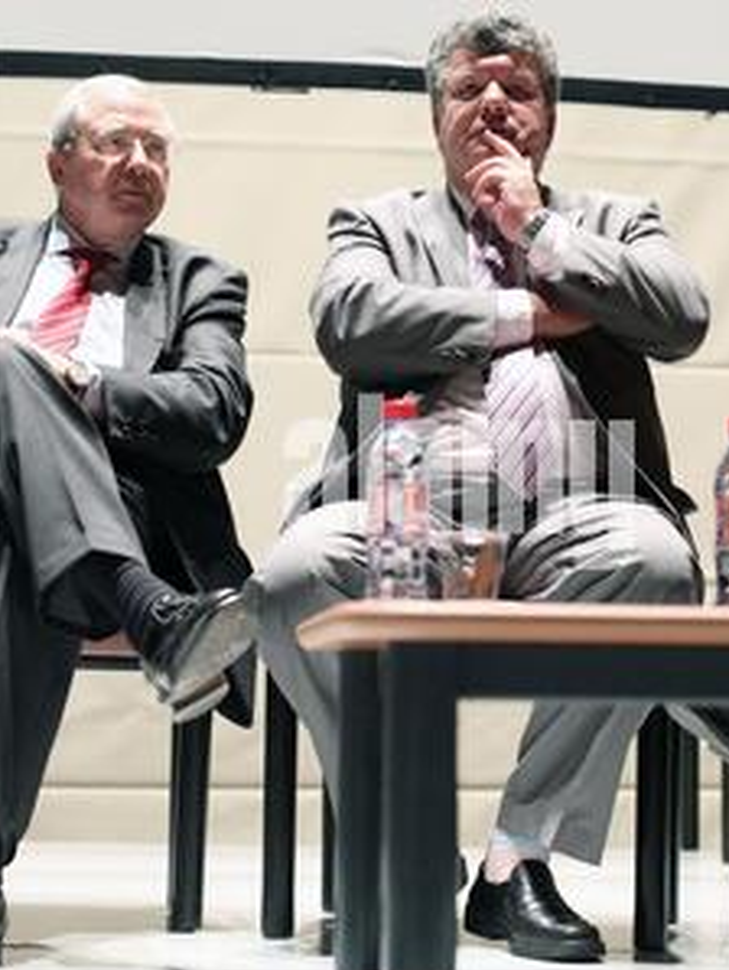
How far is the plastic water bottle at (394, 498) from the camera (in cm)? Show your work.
Edges: (398, 396), (398, 599)
True size ≈ 19.7 cm
Size in pixels = 599 − 396 = 203 px
Focal length ≈ 2140 px
Distance from the camera = focal length × true size ÷ size in pixels = 2140 × 19.7 ÷ 203 = 207.7 cm
